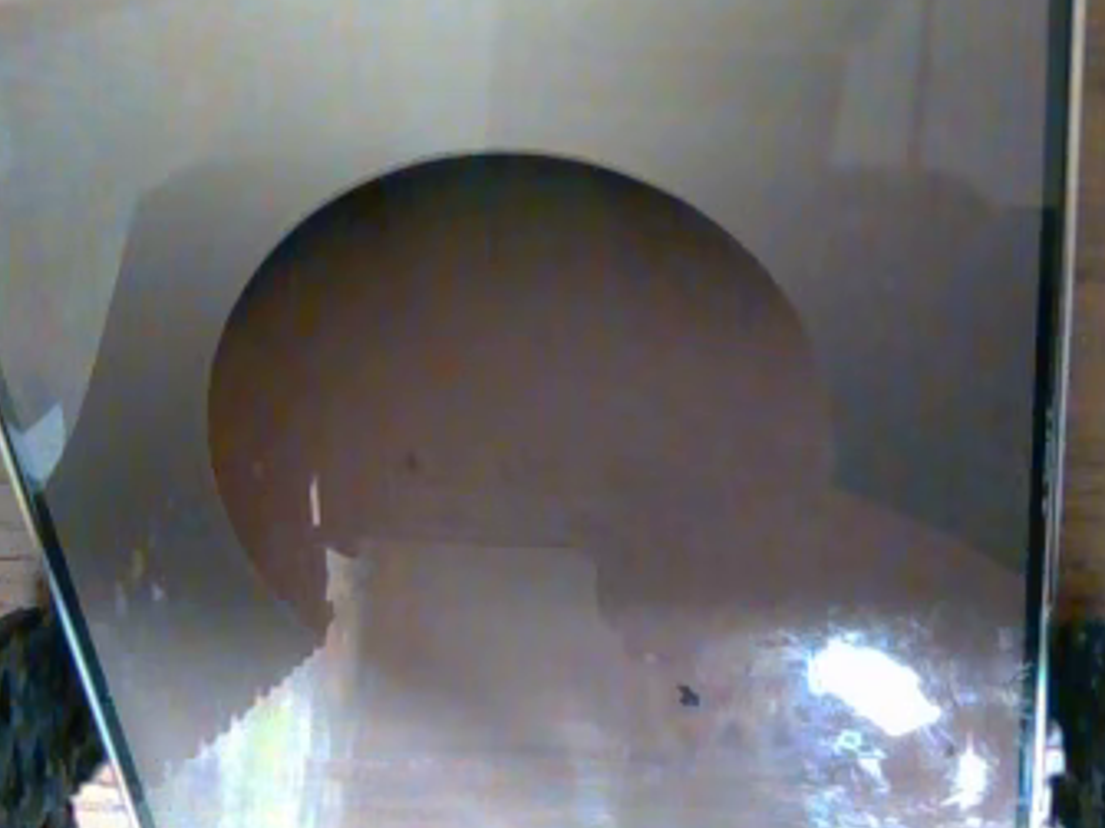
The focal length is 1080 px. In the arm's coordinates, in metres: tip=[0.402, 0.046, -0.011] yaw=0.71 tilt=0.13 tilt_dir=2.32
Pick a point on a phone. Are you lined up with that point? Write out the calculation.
Phone: pixel (476, 44)
Spot straight below the gripper: (588, 665)
Error right in the picture ≈ -0.008 m
Error up in the picture ≈ 0.055 m
Picture right, in the arm's axes = (cos(yaw), sin(yaw)) = (cos(0.71), sin(0.71)) = (0.758, 0.652)
Picture up, in the arm's axes = (-sin(yaw), cos(yaw)) = (-0.652, 0.758)
Move = error right · picture right + error up · picture up = -0.008 · (0.758, 0.652) + 0.055 · (-0.652, 0.758) = (-0.042, 0.036) m
Goal = tip + move = (0.402, 0.046) + (-0.042, 0.036) = (0.360, 0.082) m
Length of the move = √((-0.042)² + 0.036²) = 0.055 m
Lined up (within 0.02 m)? 0.055 ≥ 0.02, so no
